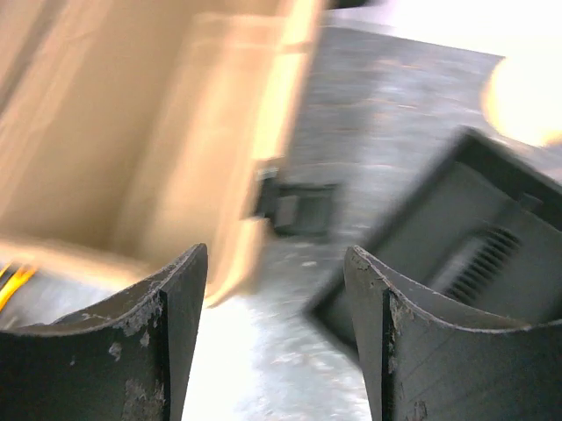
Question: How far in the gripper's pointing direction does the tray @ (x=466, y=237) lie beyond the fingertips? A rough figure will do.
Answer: 14 centimeters

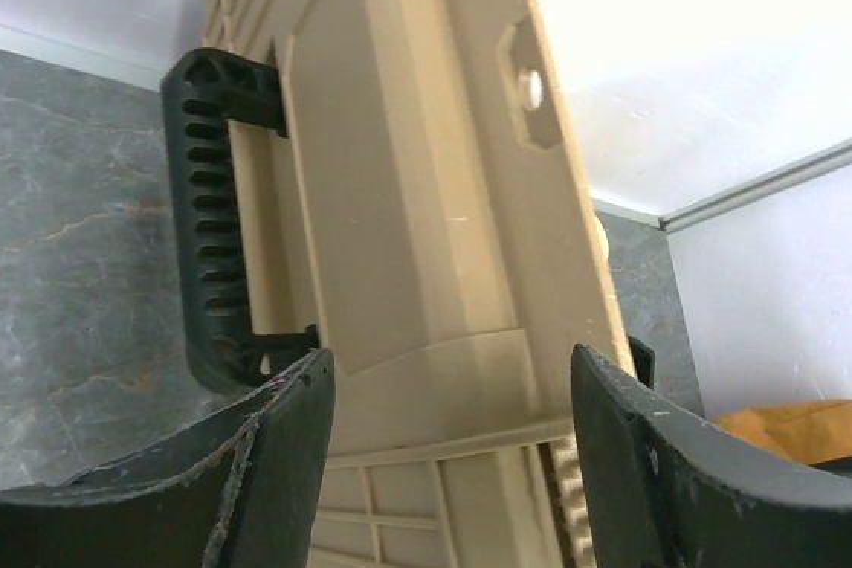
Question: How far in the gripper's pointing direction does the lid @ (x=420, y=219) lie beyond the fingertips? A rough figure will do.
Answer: 5 centimeters

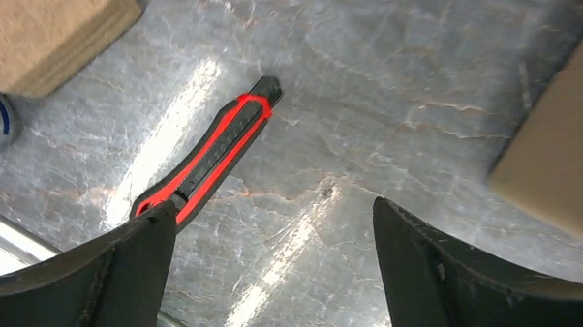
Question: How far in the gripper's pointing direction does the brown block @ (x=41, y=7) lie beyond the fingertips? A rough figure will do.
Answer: 13 centimeters

